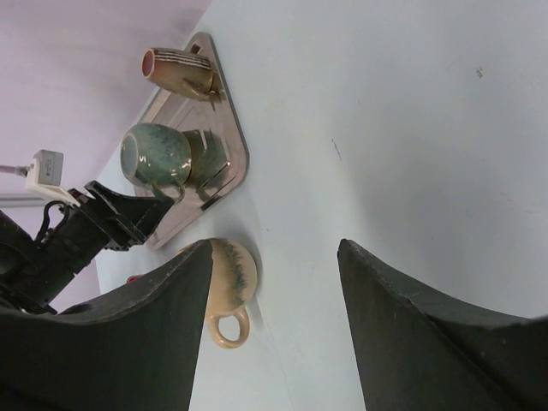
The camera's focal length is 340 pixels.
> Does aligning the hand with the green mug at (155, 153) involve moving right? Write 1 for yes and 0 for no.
0
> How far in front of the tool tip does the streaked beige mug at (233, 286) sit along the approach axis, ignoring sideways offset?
9.6 cm
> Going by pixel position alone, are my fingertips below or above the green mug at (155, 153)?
Below
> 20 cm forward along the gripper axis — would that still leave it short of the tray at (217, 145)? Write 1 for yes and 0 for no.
1
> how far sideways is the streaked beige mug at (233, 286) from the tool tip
5.1 cm left
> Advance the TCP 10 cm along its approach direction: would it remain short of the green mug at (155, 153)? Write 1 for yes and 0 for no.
1
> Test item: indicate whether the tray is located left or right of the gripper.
Left
